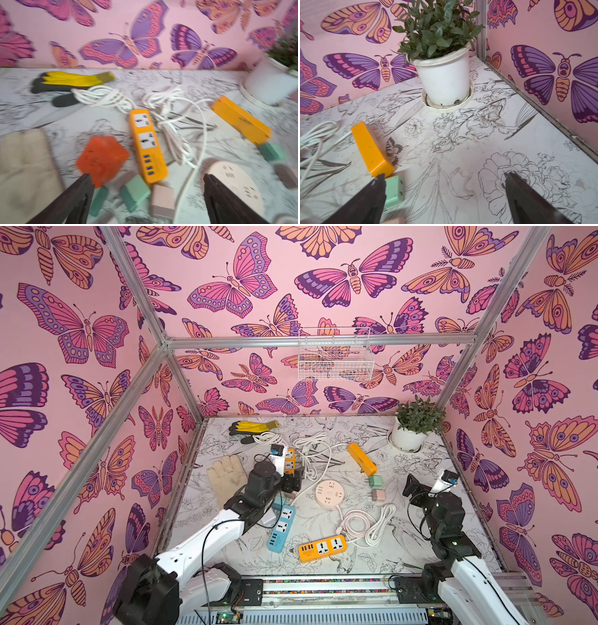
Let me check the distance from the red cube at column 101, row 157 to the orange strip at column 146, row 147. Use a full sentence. The real-world distance between the red cube at column 101, row 157 and the orange strip at column 146, row 147 is approximately 0.094 m.
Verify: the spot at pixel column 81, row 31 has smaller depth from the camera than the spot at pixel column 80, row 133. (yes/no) No.
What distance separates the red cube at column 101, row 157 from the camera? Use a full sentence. Looking through the camera, the red cube at column 101, row 157 is about 0.213 m away.
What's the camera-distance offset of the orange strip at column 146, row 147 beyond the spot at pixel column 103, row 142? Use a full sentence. Subtracting the depth of the spot at pixel column 103, row 142 from that of the orange strip at column 146, row 147 gives 0.041 m.
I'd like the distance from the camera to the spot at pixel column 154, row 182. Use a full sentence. The estimated depth of the spot at pixel column 154, row 182 from the camera is 0.242 m.
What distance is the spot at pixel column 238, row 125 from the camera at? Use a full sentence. Along the camera's viewing axis, the spot at pixel column 238, row 125 is 0.383 m out.
